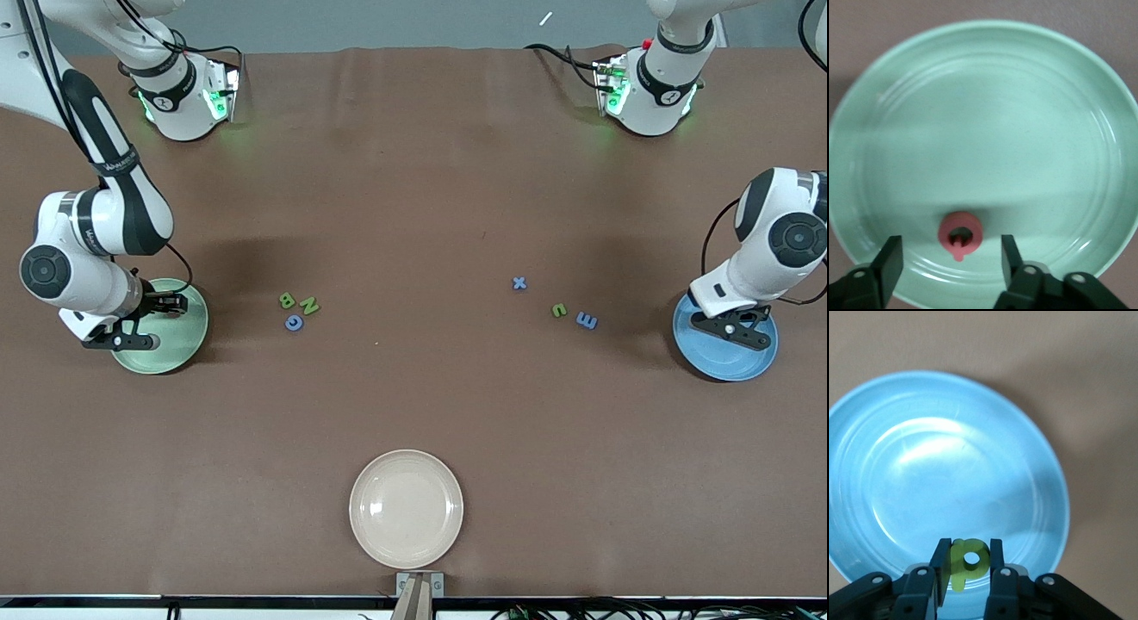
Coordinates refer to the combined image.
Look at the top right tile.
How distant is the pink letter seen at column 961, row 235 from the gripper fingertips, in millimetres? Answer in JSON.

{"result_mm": 19}

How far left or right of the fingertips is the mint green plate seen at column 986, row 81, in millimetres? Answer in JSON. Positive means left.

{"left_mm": -22}

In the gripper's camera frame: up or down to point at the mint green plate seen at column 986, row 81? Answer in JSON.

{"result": "up"}

